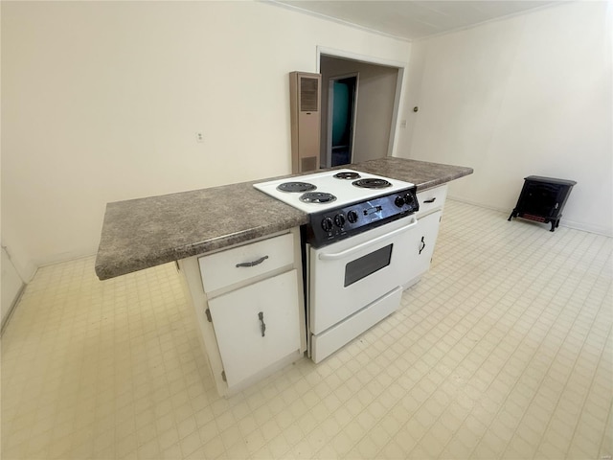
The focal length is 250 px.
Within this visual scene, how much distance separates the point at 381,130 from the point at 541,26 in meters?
2.31

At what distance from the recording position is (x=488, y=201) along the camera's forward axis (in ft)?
11.7

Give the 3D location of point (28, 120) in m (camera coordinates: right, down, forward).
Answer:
(-2.15, -0.85, 1.91)

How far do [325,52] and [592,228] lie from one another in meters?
3.73

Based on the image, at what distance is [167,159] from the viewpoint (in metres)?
2.48

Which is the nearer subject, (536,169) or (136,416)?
(136,416)

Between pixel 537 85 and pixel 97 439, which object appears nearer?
pixel 97 439

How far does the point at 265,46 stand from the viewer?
2656mm

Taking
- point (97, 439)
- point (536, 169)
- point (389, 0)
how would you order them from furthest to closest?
1. point (536, 169)
2. point (389, 0)
3. point (97, 439)

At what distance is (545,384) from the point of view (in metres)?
1.26

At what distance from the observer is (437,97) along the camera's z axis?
3.73m

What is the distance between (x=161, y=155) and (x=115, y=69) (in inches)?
28.8

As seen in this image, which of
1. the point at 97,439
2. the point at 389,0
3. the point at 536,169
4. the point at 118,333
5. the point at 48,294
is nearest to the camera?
the point at 97,439

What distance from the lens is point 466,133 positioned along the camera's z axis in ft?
11.6

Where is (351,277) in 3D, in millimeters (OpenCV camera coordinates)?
(229, 244, 1271)

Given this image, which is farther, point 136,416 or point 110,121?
point 110,121

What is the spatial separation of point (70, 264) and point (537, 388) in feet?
11.8

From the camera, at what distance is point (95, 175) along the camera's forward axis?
224 centimetres

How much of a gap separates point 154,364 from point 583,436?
81.8 inches

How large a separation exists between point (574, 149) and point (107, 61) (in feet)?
15.4

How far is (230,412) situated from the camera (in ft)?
3.84

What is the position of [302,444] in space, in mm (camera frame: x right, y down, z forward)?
(-18, 909, 1049)

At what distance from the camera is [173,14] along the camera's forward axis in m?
2.14
